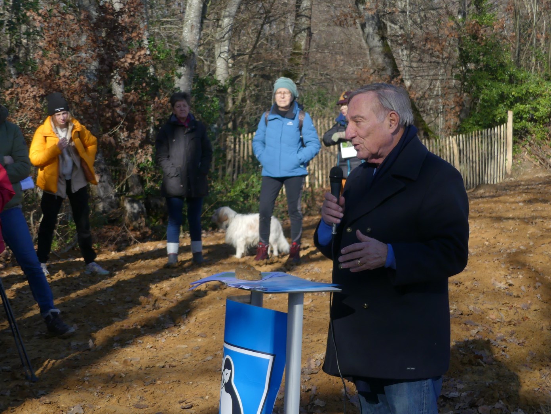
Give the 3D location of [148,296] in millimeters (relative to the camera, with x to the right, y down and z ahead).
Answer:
(-1569, 1099, 7809)

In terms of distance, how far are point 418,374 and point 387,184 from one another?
800 millimetres

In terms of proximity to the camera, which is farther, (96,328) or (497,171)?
(497,171)

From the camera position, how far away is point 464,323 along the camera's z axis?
20.6 ft

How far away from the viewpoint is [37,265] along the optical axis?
5.81 m

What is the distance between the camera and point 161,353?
611cm

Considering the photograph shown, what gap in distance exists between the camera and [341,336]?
278 centimetres

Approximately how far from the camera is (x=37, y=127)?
979cm

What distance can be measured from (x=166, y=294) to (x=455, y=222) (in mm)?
5765

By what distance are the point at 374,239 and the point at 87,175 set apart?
18.9 ft

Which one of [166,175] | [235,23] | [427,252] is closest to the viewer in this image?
[427,252]

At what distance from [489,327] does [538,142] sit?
13.8 meters

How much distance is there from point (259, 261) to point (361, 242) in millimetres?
6048

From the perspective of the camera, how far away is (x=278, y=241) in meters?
9.06

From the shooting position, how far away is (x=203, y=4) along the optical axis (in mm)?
12831

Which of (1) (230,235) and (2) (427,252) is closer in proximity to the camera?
(2) (427,252)

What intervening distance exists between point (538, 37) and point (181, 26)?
11527 mm

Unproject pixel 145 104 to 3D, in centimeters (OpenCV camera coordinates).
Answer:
(-226, -178, 1094)

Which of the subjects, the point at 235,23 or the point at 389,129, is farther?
the point at 235,23

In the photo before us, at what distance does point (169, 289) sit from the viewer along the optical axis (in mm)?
8023

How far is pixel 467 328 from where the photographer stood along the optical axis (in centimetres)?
618

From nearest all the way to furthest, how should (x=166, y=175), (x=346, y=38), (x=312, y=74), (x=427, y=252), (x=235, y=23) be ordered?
(x=427, y=252) → (x=166, y=175) → (x=235, y=23) → (x=312, y=74) → (x=346, y=38)

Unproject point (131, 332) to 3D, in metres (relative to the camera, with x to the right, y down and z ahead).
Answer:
(-1.52, 1.32, 6.64)
